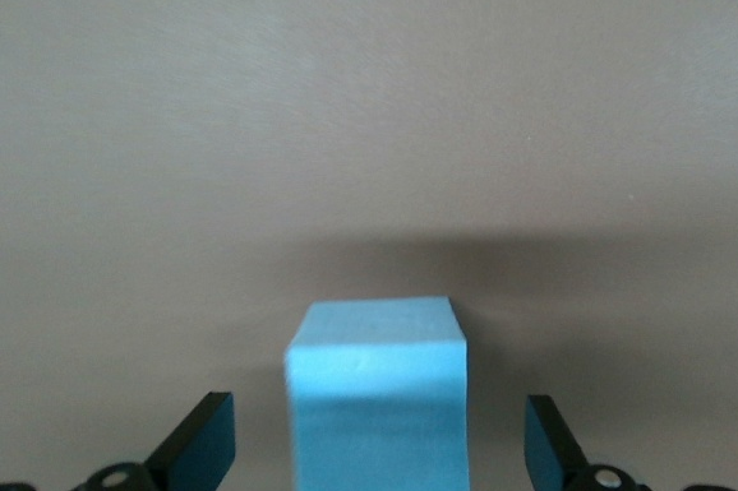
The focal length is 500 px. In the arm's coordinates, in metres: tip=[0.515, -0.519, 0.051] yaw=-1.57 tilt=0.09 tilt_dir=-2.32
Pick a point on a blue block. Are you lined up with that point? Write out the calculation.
Blue block: at (378, 408)
Where the gripper would land: (381, 404)
Error right in the image ≈ -0.001 m
Error up in the image ≈ 0.007 m
Image right, in the arm's axes = (cos(yaw), sin(yaw)) = (cos(-1.57), sin(-1.57)) = (0.001, -1.000)
Image up, in the arm's axes = (-sin(yaw), cos(yaw)) = (1.000, 0.001)
Move = error right × image right + error up × image up = -0.001 × (0.001, -1.000) + 0.007 × (1.000, 0.001) = (0.007, 0.001) m
Target = tip + move = (0.515, -0.519) + (0.007, 0.001) = (0.522, -0.518) m
Distance to move = √(0.007² + 0.001²) = 0.007 m
Lined up (within 0.02 m)? 0.007 < 0.02, so yes
